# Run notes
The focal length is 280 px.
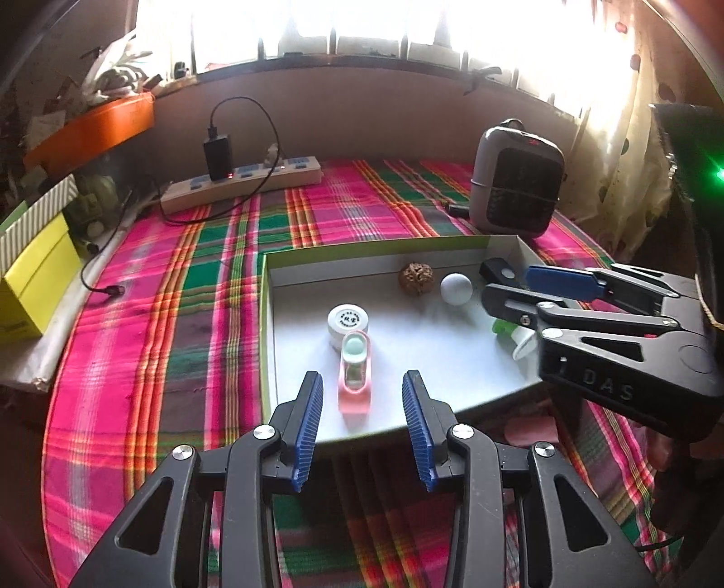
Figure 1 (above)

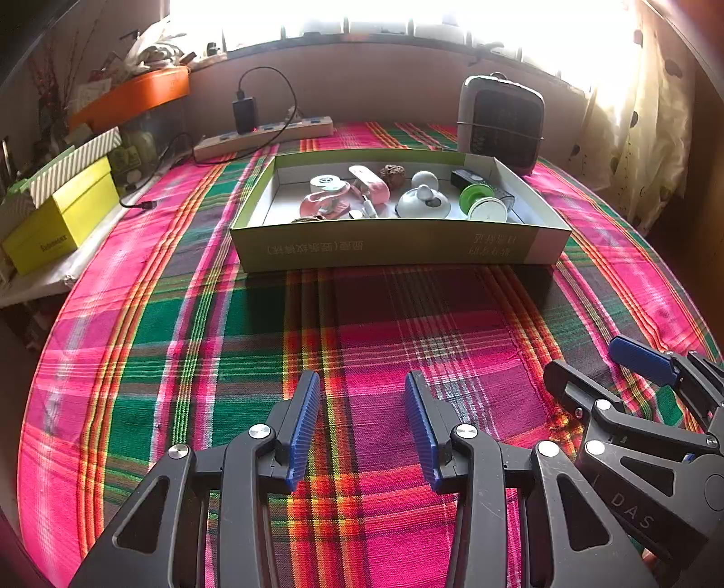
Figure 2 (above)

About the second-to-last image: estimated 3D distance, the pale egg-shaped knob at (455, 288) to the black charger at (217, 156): 37 centimeters
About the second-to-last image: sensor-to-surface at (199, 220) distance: 31 centimeters
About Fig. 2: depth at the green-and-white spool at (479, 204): 19 centimeters
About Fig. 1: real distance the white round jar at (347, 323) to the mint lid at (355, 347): 2 centimeters
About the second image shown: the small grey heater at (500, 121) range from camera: 26 centimeters
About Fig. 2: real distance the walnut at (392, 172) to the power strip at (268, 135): 30 centimeters
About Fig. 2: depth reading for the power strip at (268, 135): 39 centimeters
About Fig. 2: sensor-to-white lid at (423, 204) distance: 20 centimeters
